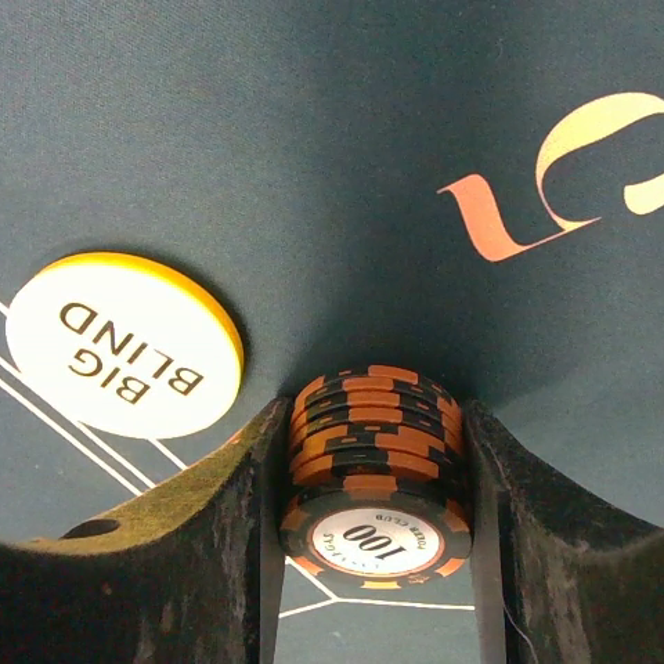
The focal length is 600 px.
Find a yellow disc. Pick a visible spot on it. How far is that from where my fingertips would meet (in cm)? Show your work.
Where the fingertips would meet: at (383, 411), depth ~ 14.9 cm
Yellow disc: at (122, 335), depth ~ 12.8 cm
Ahead = object depth - fingertip depth = 12.8 - 14.9 = -2.1 cm
Right of the fingertips ~ -5.6 cm
Down from the fingertips ~ -1.9 cm
Straight-line distance = sqrt(ahead**2 + right**2 + down**2) = sqrt((-2.1)**2 + (-5.6)**2 + (-1.9)**2) = 6.3 cm
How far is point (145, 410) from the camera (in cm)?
14.2
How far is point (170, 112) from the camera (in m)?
0.104
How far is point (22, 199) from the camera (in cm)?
11.3
